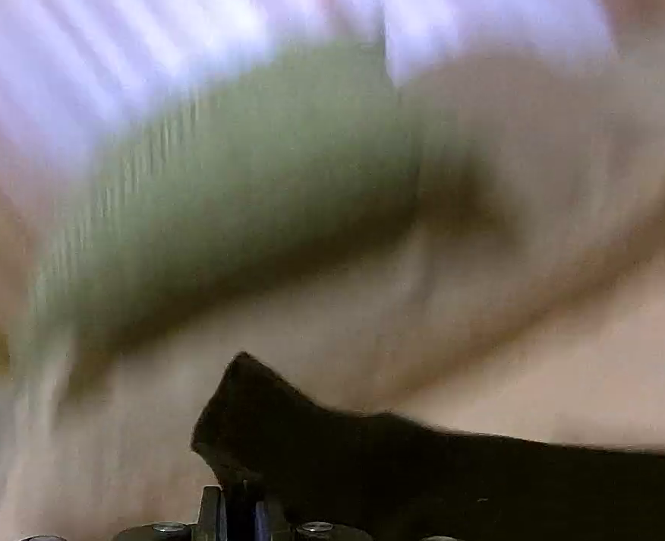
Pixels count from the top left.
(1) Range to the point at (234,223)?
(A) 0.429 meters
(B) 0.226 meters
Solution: (A)
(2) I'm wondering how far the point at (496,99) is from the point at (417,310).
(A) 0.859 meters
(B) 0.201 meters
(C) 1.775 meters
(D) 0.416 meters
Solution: (B)
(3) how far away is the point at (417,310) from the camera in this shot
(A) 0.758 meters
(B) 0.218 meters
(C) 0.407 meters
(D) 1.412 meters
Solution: (C)
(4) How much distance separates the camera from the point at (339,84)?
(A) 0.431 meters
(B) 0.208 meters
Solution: (A)
